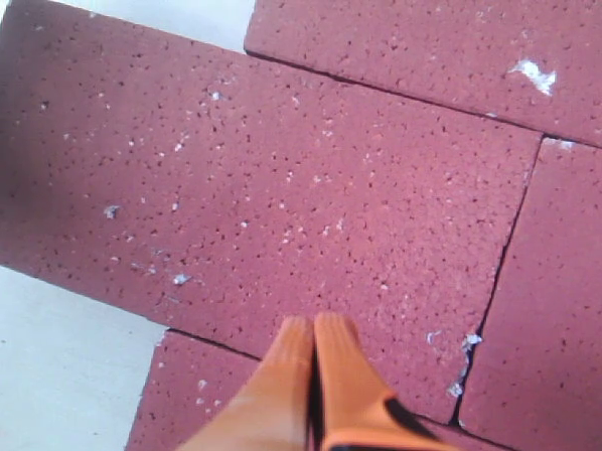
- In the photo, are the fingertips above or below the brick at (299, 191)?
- below
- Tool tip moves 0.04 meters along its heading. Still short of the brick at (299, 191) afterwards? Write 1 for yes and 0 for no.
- 1
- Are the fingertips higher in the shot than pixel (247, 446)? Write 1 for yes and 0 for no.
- 1
